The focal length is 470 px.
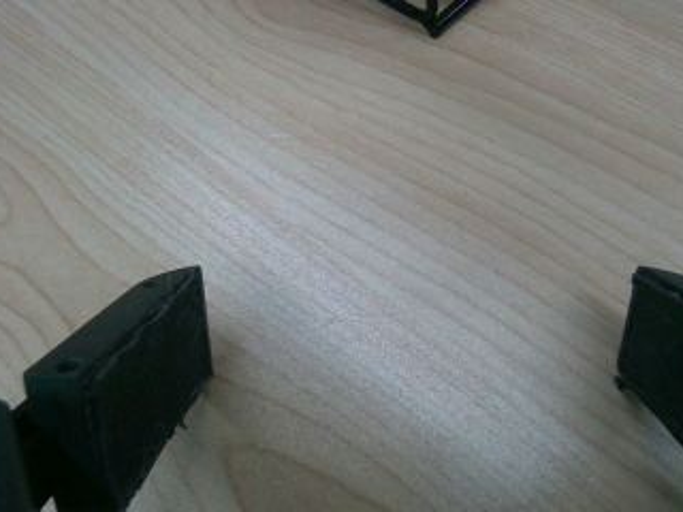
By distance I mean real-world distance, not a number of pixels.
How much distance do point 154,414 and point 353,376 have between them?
40mm

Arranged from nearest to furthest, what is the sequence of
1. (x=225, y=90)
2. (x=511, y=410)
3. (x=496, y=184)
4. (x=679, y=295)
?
(x=679, y=295) < (x=511, y=410) < (x=496, y=184) < (x=225, y=90)

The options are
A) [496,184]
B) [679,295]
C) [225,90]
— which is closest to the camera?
[679,295]

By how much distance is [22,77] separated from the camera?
0.469 ft

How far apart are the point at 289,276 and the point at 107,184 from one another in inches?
2.20

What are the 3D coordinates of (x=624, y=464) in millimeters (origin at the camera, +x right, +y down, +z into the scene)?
(55, 41, 86)

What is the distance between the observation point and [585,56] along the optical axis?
0.428ft

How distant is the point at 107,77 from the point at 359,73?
7.4cm

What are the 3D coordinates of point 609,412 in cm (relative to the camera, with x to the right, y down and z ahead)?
(5.4, 3.2, 9.0)

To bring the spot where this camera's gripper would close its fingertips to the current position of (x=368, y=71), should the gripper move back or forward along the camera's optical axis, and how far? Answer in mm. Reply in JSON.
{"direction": "forward", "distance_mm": 22}

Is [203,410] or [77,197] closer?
[203,410]

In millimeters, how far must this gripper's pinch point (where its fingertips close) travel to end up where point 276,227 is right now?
35

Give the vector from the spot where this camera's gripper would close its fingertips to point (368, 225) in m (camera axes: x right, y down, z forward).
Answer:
(-0.010, -0.014, 0.001)

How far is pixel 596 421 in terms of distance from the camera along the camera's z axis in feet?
0.29

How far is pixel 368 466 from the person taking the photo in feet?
0.30

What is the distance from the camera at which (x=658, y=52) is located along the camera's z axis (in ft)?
0.42

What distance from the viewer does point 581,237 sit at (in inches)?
4.20

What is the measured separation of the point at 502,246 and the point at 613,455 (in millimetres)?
49

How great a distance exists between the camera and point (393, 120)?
126mm

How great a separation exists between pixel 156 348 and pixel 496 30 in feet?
0.42

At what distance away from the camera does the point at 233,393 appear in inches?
3.89

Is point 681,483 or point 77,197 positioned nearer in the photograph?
point 681,483

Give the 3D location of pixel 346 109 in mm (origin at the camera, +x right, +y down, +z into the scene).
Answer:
(2, -40, 128)

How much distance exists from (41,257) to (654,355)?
0.13m

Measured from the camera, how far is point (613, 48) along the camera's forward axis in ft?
0.43

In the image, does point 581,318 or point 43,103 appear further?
point 43,103

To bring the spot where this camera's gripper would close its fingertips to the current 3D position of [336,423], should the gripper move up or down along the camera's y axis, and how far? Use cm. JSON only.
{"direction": "down", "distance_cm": 2.8}
